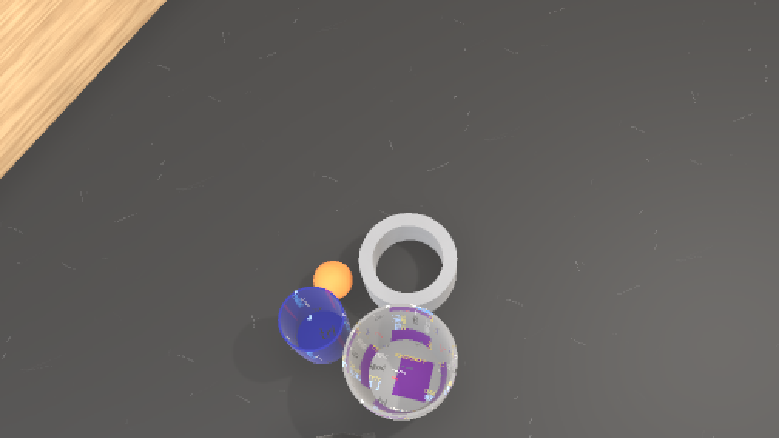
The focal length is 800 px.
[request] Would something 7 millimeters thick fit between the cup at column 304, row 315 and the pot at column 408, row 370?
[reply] yes
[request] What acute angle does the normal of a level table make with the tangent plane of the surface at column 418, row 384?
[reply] 90°
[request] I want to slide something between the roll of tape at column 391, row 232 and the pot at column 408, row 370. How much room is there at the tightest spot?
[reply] 13 millimeters
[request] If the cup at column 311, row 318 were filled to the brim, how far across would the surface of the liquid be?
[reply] 62 millimeters
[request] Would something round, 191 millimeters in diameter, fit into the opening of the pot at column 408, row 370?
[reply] no
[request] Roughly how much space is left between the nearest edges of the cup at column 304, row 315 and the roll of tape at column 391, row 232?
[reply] 34 millimeters
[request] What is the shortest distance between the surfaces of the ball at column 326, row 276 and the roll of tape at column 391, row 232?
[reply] 11 millimeters
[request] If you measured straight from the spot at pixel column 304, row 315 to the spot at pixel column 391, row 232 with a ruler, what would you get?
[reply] 132 millimeters
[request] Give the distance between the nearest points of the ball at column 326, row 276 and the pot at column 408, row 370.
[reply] 58 millimeters
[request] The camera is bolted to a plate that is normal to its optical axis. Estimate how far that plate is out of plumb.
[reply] 69°
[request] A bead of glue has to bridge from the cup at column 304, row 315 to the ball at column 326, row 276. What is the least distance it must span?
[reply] 6 millimeters
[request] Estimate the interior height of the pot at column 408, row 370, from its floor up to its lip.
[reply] 95 millimeters
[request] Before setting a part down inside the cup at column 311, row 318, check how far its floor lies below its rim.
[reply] 83 millimeters
